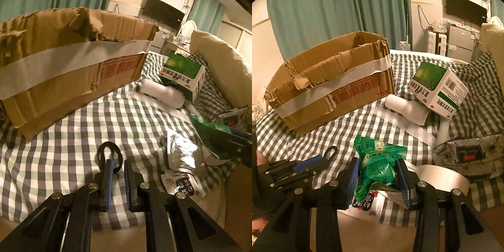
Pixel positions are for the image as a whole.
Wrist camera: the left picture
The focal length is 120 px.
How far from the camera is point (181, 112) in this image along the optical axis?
0.802ft

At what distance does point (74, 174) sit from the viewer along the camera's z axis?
0.116 meters

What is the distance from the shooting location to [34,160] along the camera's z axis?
0.108 m

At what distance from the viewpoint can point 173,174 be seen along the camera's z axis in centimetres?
14.4

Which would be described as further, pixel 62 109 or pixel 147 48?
pixel 147 48

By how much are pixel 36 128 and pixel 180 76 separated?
0.884 feet

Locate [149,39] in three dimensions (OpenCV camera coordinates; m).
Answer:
(0.045, -0.155, 0.173)

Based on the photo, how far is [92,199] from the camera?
0.065 meters

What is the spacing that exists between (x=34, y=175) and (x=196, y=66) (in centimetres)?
33.1

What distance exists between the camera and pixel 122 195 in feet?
0.380

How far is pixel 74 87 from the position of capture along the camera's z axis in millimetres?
123

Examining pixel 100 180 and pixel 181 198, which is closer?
pixel 181 198

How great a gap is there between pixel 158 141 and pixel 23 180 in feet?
0.629

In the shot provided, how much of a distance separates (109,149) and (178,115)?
0.165 meters

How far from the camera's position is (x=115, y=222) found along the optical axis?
0.308ft

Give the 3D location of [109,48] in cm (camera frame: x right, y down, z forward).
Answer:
(-1.8, -9.2, 11.9)

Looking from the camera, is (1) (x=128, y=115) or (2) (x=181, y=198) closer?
(2) (x=181, y=198)
